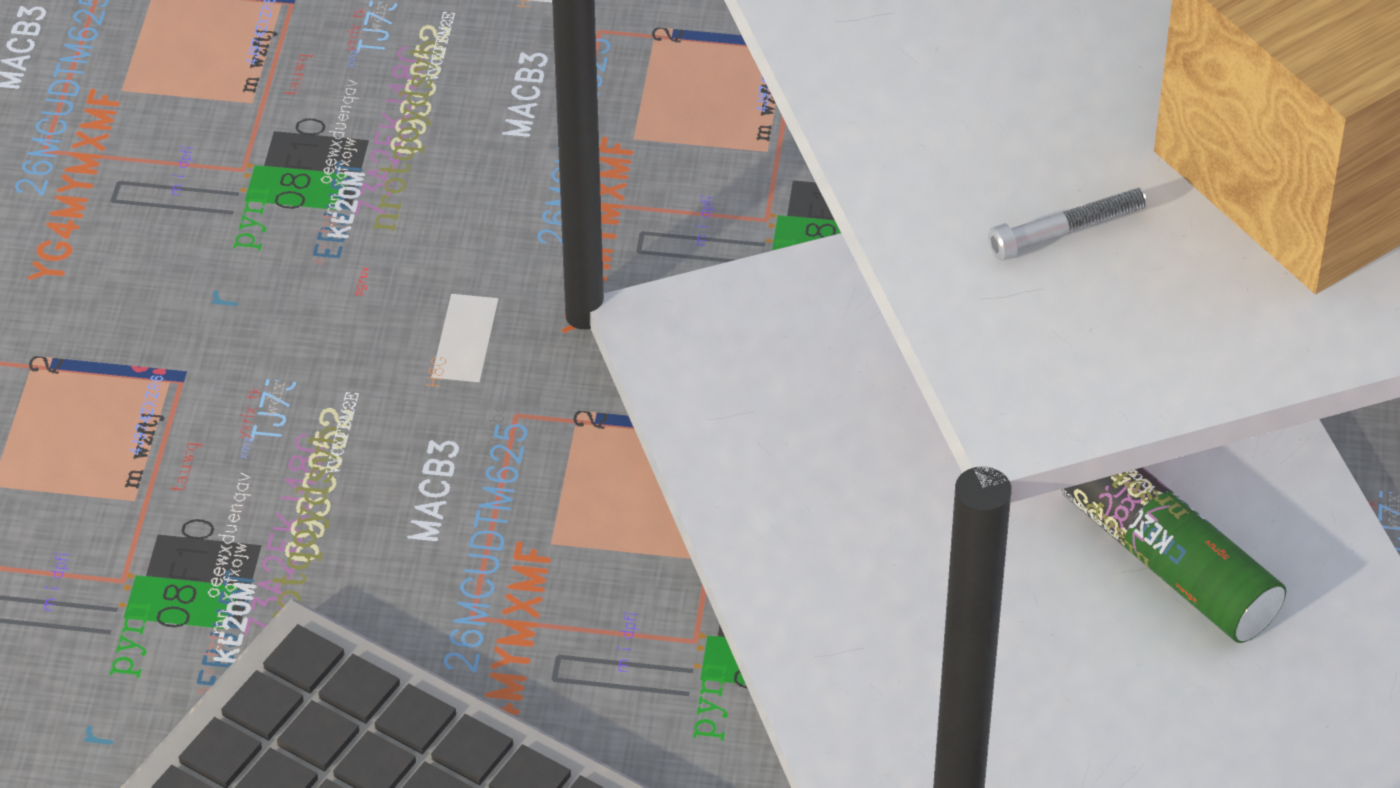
Would you say the bolt @ (1062,222) or the battery @ (1183,550) is farther from the camera?
battery

Tell me if the point at (734,505) is nearer to the camera than 60 cm. Write 1 for yes and 0 for no.
0

Measure how far the bolt @ (1062,222) and the battery @ (1183,550) are from each other. Report lengths in cm. Just the number.
25.5

Where along the depth axis is the point at (1169,646), counting from the camera in cm? Just the number.
110.5

In the actual world, the point at (833,349) is how far from the point at (734,505) in cm? Just the number.
6.7

How far back from the lens is the point at (318,91) in cm? Just the number.
126.1

Checking: how far is the point at (367,760) from the point at (318,91) in cm? Just the number.
27.7

